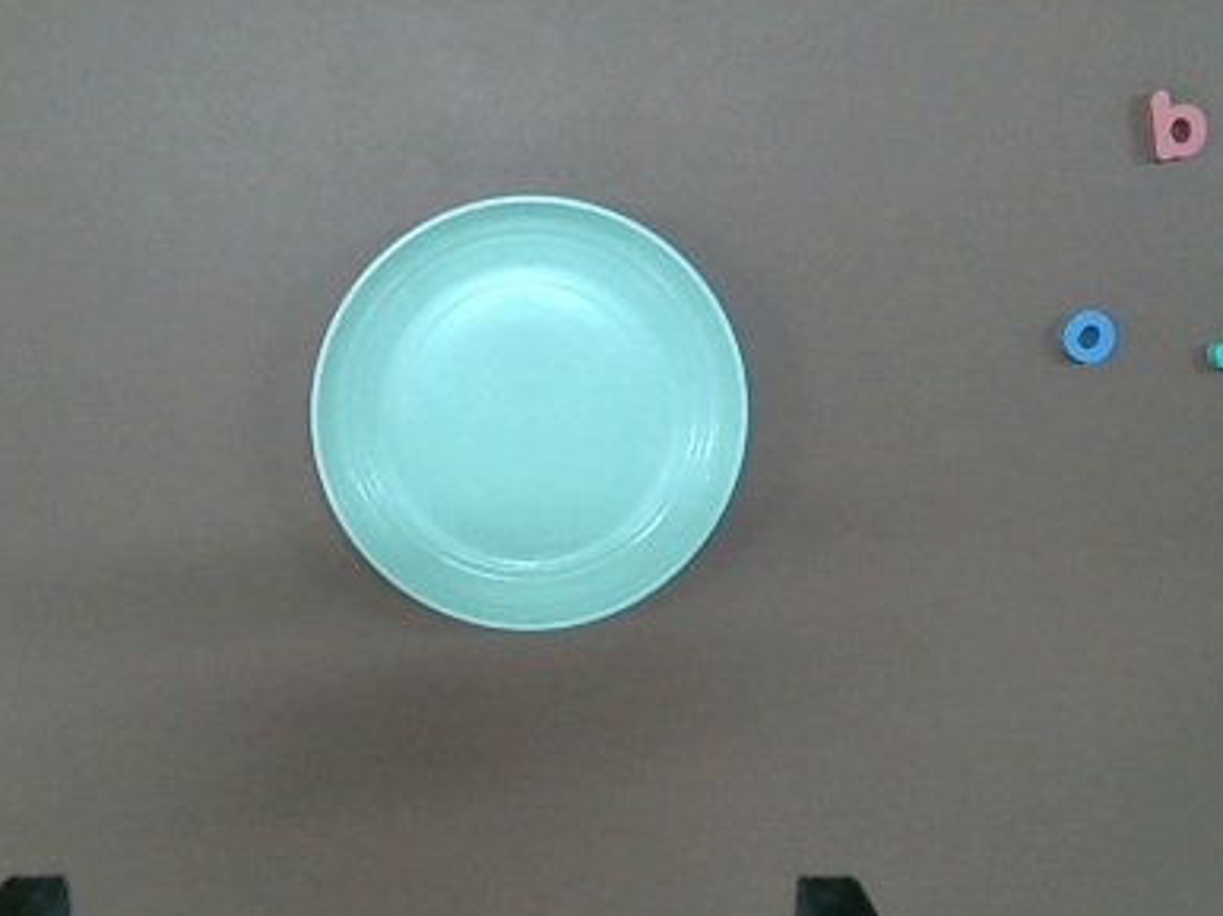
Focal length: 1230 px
Width across the plate located at (x=527, y=378), please. In centimeters, please. Return JSON.
Answer: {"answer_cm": 19.7}
From this vantage point, how far off is the plate located at (x=527, y=378)? In centimeters, please. Return JSON.
Answer: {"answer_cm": 57.4}
